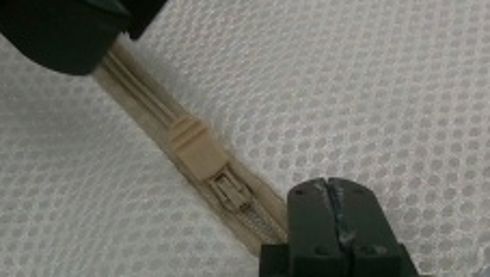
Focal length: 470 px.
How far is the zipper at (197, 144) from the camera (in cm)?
11.0
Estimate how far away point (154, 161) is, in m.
0.109
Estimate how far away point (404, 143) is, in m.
0.103
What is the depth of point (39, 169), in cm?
11.3
